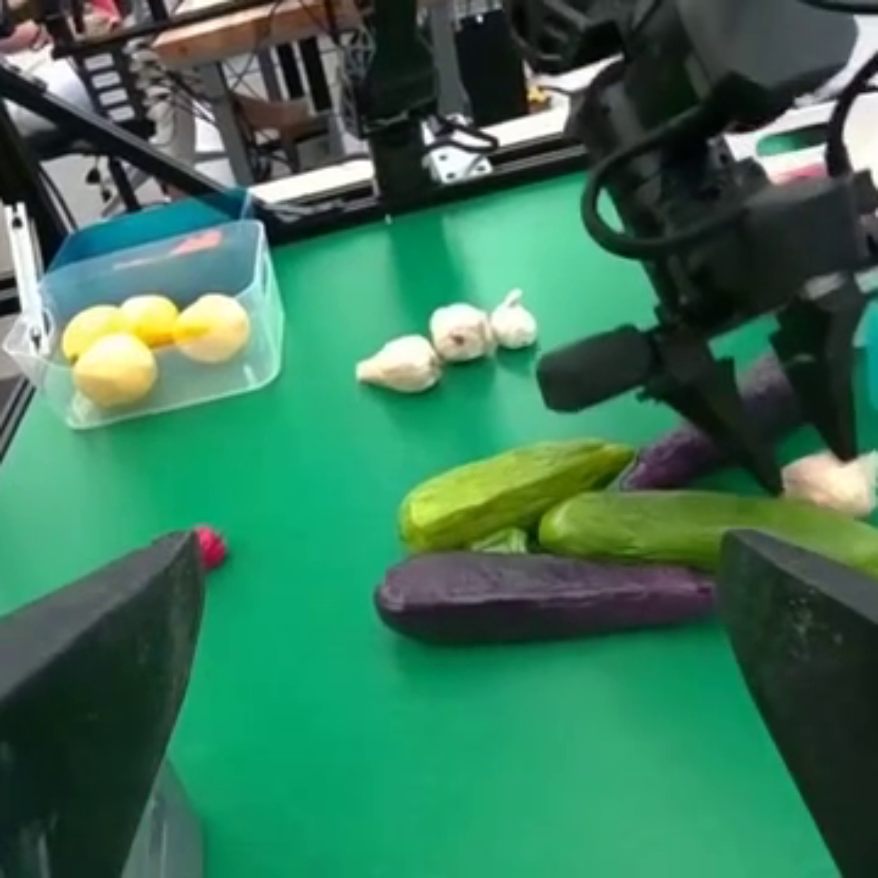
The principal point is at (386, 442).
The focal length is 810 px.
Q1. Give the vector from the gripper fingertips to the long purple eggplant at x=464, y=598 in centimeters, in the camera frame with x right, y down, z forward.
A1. (2.3, 5.5, 26.3)

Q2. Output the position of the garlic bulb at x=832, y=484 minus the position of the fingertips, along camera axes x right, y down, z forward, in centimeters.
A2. (19.7, 0.3, 27.1)

